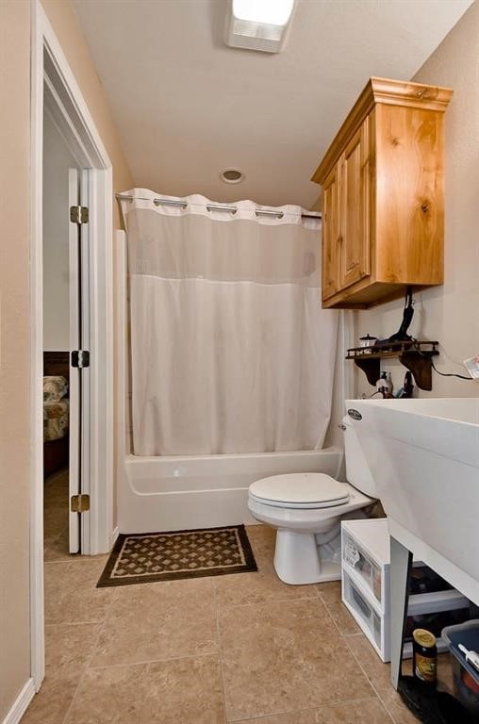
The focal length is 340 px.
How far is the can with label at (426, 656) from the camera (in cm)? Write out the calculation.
Opposite edges: (424, 629), (424, 683)
Real size ~ 16.2 cm
Size in pixels = 683 - 629 = 54 px
Depth = focal length * real size / size in pixels = 340 * 16.2 / 54 = 102.0 cm
